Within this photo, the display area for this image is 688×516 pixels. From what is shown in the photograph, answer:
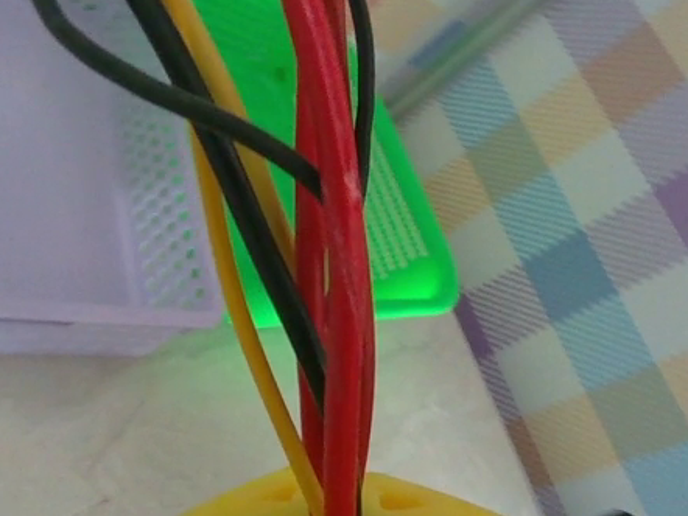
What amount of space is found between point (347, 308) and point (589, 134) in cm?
75.4

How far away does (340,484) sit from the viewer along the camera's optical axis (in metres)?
0.063

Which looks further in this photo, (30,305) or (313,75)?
(30,305)

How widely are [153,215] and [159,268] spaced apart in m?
0.041

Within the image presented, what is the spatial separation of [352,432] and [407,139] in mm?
867

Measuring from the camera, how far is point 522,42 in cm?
79.7

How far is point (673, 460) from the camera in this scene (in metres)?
0.663

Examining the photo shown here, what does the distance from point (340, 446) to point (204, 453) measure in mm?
373

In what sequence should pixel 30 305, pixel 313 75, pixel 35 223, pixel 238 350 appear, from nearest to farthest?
pixel 313 75, pixel 30 305, pixel 35 223, pixel 238 350

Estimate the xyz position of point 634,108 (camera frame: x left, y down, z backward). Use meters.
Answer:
(-0.335, -0.173, -0.708)

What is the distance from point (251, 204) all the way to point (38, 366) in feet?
1.118

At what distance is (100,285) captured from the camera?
1.346ft

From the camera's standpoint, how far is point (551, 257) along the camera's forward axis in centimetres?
76.0

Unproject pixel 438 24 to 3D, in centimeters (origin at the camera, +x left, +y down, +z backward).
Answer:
(-12.1, -30.1, -79.1)

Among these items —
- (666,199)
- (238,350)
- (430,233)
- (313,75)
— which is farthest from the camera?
(666,199)

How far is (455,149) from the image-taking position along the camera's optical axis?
0.853m

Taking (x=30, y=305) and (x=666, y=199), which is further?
(x=666, y=199)

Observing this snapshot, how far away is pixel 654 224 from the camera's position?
0.689 m

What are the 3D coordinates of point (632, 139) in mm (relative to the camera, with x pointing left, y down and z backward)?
(-333, -137, -708)

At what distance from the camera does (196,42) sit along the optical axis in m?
0.068

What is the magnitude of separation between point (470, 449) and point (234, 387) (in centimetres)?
29.5

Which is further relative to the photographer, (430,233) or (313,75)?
(430,233)

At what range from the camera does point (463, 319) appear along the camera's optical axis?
0.833 metres
